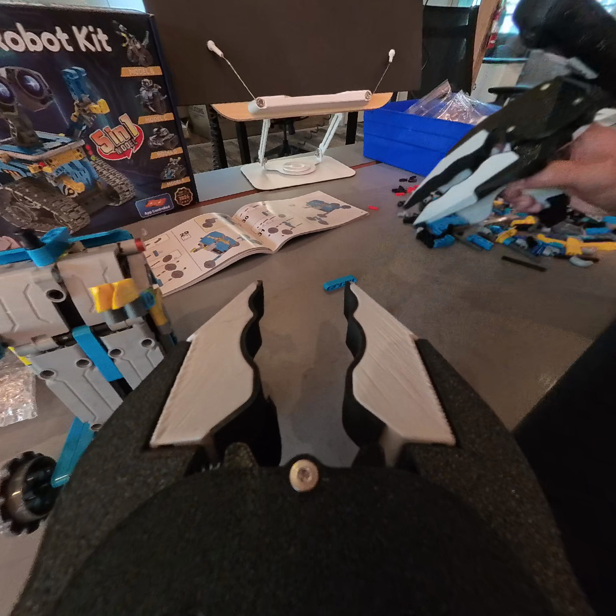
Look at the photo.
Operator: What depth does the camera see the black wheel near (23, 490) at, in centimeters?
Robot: roughly 13.2 cm
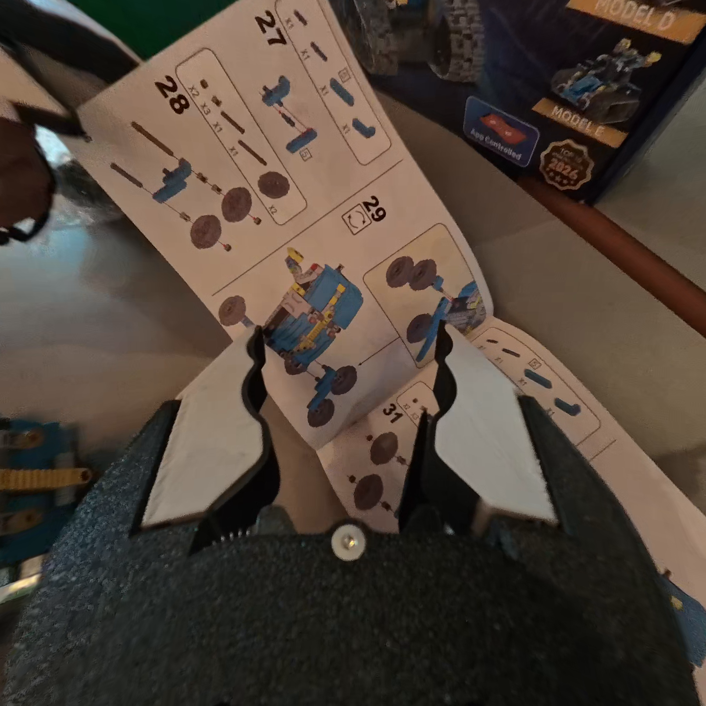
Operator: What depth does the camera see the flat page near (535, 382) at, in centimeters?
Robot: roughly 14.4 cm
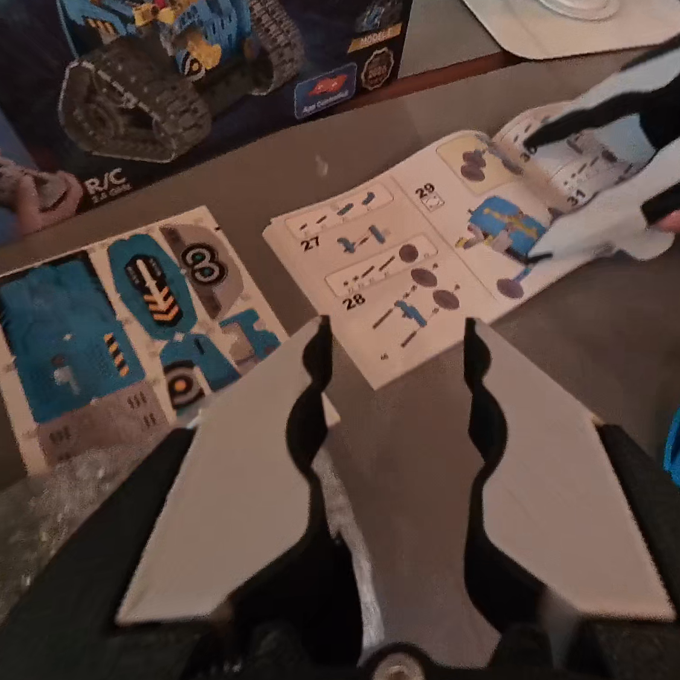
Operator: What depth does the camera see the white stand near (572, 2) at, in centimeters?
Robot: roughly 45.1 cm
